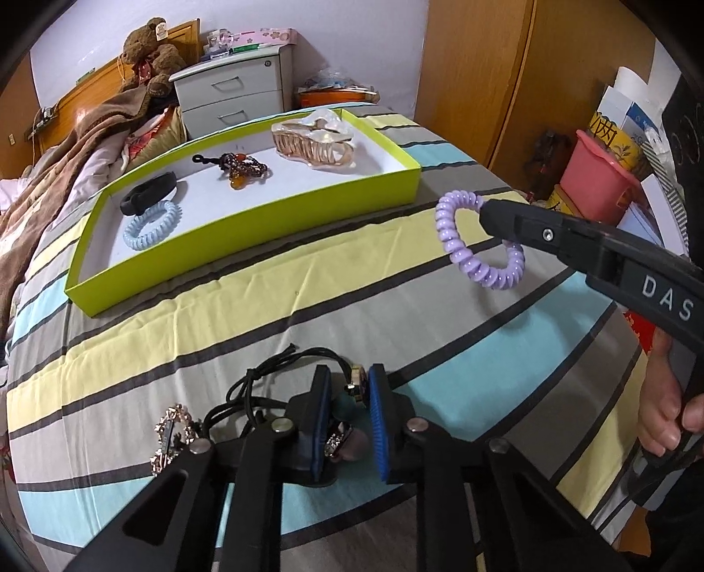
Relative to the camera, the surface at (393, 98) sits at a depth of 109.6 centimeters.
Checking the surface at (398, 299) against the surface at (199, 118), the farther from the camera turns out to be the surface at (199, 118).
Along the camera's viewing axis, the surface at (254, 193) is 20.1 centimeters out.
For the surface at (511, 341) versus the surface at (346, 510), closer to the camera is the surface at (346, 510).
